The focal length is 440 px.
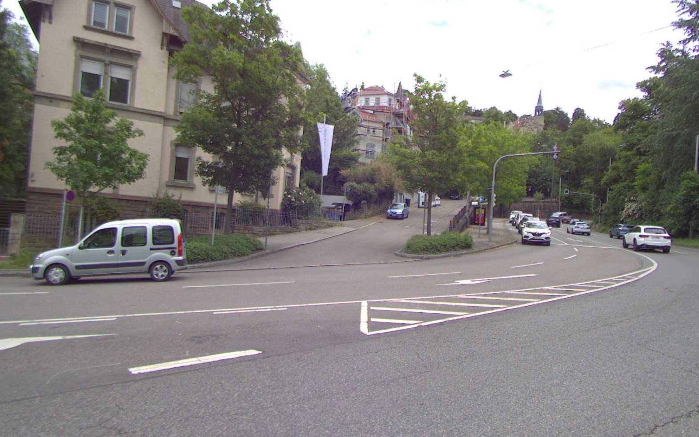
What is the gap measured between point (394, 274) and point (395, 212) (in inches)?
1150

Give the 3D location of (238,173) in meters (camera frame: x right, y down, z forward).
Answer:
(-5.08, -1.99, 19.87)

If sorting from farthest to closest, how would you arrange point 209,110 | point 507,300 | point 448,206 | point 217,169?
point 448,206 → point 217,169 → point 209,110 → point 507,300

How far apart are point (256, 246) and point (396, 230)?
1219 cm

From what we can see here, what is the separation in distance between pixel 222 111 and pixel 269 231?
856 centimetres

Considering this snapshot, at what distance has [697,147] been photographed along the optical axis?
146 feet

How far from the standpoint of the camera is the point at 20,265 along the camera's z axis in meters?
14.9

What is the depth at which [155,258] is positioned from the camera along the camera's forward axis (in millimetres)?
12458

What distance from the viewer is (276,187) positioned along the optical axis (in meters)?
28.9

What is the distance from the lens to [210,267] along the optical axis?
1576 centimetres

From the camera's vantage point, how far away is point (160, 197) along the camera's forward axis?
23092 millimetres

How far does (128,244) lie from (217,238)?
6031 mm

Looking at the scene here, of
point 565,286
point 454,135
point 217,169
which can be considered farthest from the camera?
point 454,135

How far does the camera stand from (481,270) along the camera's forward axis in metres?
14.2

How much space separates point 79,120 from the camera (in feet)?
52.5

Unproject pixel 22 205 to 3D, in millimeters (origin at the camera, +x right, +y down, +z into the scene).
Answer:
(-15943, -615, 21108)

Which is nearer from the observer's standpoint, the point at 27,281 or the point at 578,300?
the point at 578,300

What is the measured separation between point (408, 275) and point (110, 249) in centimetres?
841

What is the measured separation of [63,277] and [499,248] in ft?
66.4

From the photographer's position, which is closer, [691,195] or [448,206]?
[691,195]

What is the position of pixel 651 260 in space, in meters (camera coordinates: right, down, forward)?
(13.05, 1.75, 19.02)

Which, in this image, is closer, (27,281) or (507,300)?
(507,300)

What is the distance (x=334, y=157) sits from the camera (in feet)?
157
